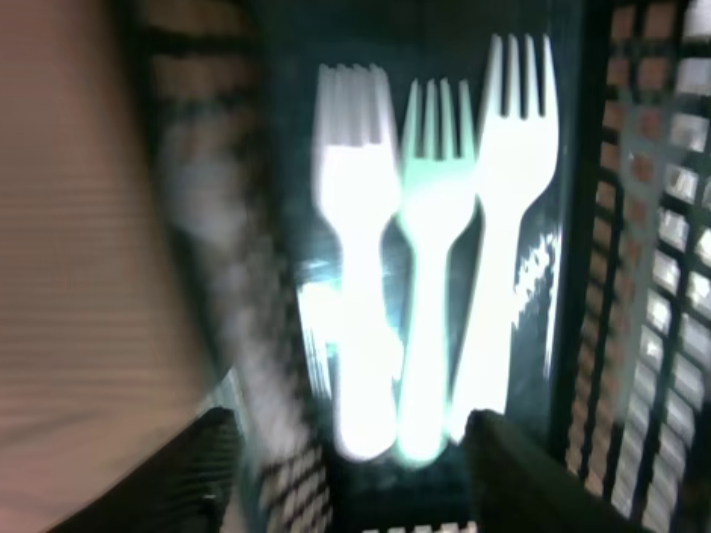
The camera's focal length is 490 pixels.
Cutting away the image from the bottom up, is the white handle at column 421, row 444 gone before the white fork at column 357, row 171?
Yes.
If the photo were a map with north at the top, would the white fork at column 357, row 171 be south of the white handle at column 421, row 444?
No.
